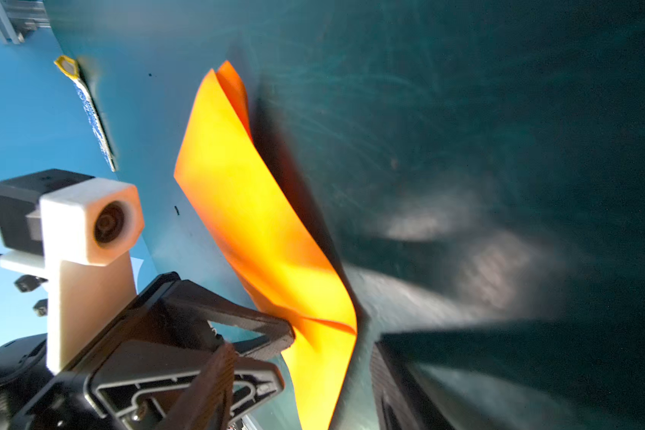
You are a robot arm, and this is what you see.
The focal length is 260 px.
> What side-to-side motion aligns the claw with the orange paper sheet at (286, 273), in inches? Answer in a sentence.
The lateral shift required before the jaws line up with the orange paper sheet at (286, 273) is 0.2 inches to the left.
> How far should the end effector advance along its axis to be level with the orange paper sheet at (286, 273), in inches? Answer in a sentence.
For the fingertips to be even with the orange paper sheet at (286, 273), the arm must advance 1.2 inches.
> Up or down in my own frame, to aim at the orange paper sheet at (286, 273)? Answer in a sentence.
Seen from the hand camera, aiming at the orange paper sheet at (286, 273) calls for a shift up.
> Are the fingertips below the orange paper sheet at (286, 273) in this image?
Yes.
